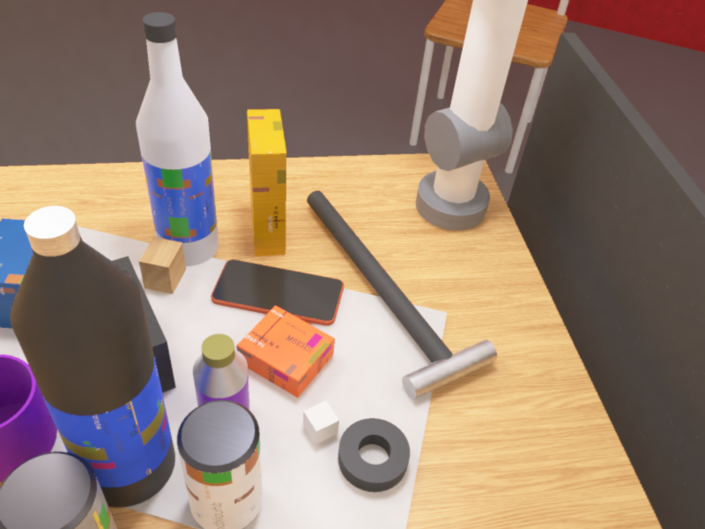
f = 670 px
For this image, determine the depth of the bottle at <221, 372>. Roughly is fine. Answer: 24 in
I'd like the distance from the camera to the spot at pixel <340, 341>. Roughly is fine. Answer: 30 in
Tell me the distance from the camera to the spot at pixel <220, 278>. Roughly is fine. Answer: 32 in
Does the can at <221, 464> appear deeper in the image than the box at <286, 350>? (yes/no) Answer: no
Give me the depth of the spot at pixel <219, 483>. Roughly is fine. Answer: 21 in
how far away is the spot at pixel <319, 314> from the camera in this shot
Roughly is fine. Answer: 31 in
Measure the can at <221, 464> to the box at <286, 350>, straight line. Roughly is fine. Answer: 8 in
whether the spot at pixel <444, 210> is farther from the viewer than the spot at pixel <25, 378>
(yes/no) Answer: yes
